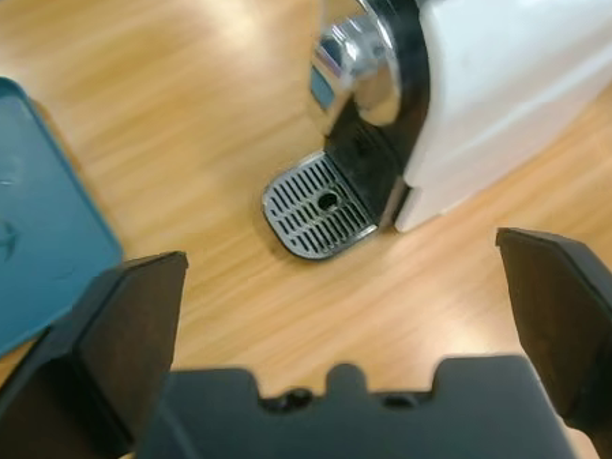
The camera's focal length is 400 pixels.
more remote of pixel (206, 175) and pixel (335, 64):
Pixel (206, 175)
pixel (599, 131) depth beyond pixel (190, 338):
0.063m
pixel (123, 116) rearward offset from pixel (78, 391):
0.327m
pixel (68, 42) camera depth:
0.431m
